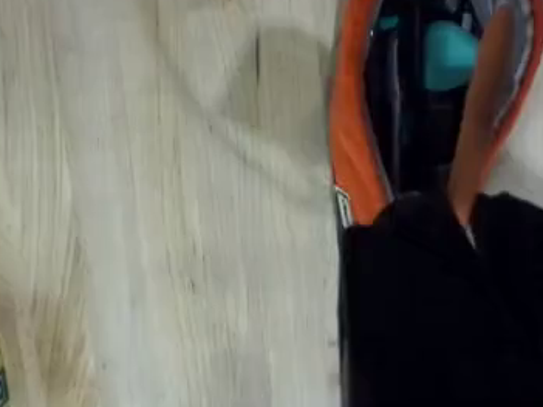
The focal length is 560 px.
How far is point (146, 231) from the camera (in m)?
0.409
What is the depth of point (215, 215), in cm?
40.4
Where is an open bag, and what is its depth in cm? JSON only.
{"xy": [437, 64], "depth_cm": 34.1}
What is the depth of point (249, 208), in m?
0.401
